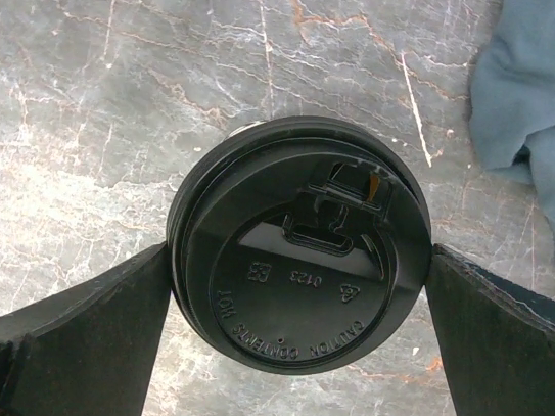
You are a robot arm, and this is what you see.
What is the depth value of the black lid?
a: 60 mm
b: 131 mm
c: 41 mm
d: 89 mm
b
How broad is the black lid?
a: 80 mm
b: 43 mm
a
